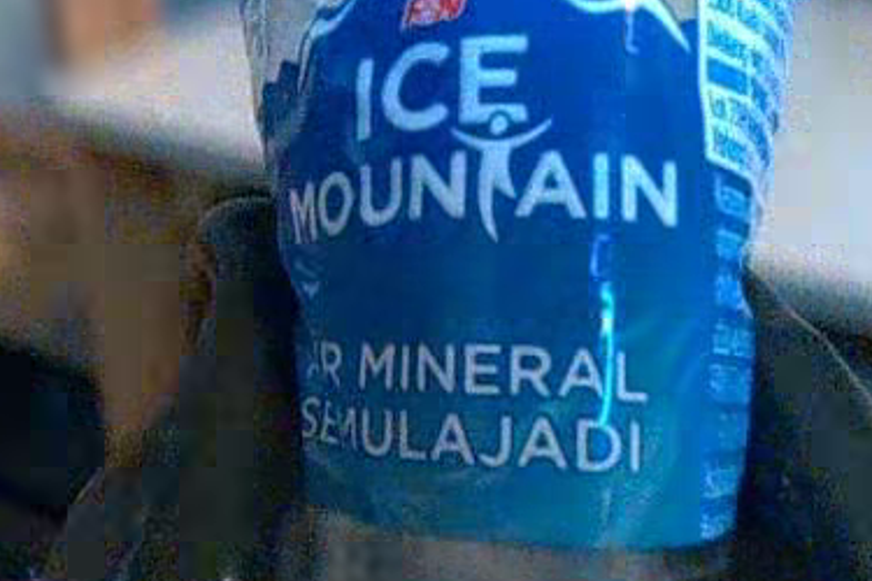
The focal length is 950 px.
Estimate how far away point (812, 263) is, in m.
0.320
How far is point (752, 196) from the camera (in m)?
0.067
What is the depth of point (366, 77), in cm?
6.3
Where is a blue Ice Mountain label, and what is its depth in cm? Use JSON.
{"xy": [512, 207], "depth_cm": 5.8}
